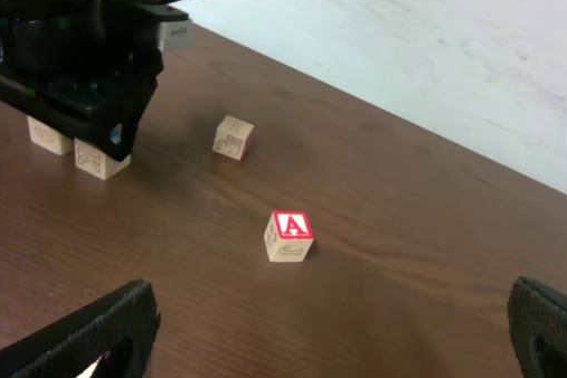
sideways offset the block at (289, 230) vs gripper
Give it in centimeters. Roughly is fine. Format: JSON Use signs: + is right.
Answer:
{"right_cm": -3}
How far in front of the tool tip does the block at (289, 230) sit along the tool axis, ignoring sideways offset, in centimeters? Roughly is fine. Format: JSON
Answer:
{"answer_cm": 17}
